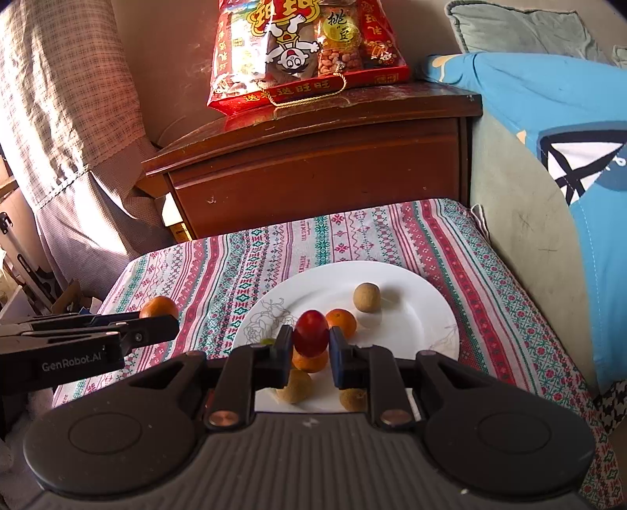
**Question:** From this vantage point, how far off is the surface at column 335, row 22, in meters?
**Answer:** 0.388 m

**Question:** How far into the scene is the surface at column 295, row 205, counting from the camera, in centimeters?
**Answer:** 42.1 cm

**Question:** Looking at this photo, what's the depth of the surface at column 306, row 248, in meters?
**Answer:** 0.385 m

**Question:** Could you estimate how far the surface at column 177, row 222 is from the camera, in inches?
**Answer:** 23.6 in

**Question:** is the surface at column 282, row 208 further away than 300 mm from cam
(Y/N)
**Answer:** Y

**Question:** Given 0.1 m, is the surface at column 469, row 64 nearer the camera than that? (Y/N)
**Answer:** N

